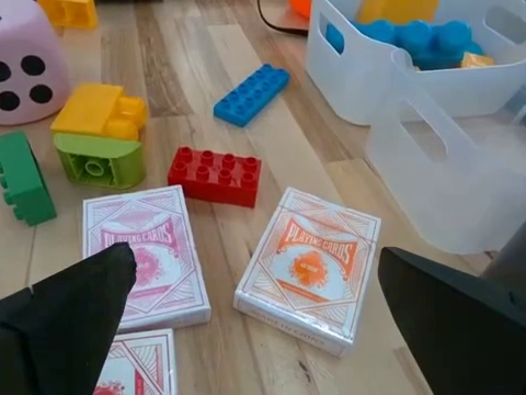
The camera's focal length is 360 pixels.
which way to nudge the arm for the card packs at (145,267), left or right
Reply in plain English.
Answer: Compared with the jaws, the card packs at (145,267) is off to the left.
How much do I need to move up or down, in my own frame, to center the gripper on the card packs at (145,267) in centimeters? Reply in plain English.
Answer: According to the wrist camera, the card packs at (145,267) sits relative to the claw's center line at 5.2cm down.
The card packs at (145,267) is how far from the camera in centimeters? Reply in plain English.
Answer: From the lens, the card packs at (145,267) is about 20.3cm away.
